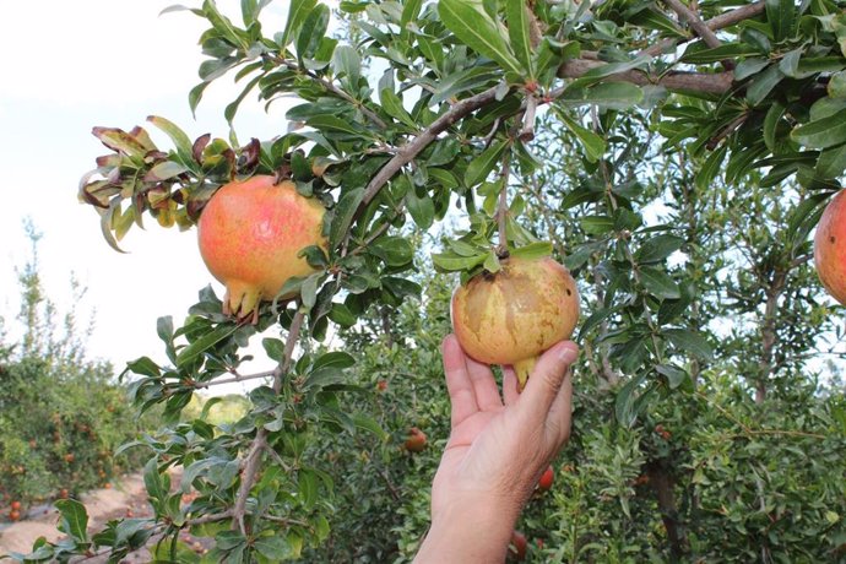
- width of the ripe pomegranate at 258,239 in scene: 0.085 m.
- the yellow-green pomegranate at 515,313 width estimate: 0.089 m.
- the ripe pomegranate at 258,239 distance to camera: 0.781 m.
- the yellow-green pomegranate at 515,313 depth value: 0.787 m.
